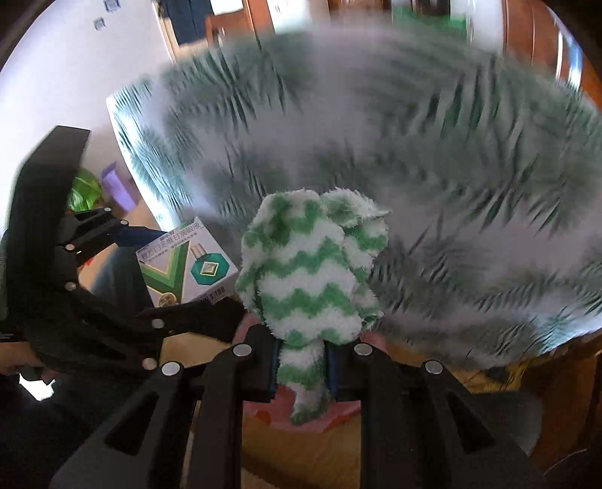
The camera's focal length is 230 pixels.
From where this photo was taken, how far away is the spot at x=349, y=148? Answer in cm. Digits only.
14.2

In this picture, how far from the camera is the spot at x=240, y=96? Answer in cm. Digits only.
14.5

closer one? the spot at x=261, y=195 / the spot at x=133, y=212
spot at x=261, y=195

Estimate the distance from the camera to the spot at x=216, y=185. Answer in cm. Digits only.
27.1

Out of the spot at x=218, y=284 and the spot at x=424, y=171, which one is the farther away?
spot at x=218, y=284

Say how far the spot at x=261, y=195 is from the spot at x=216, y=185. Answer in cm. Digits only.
7.1

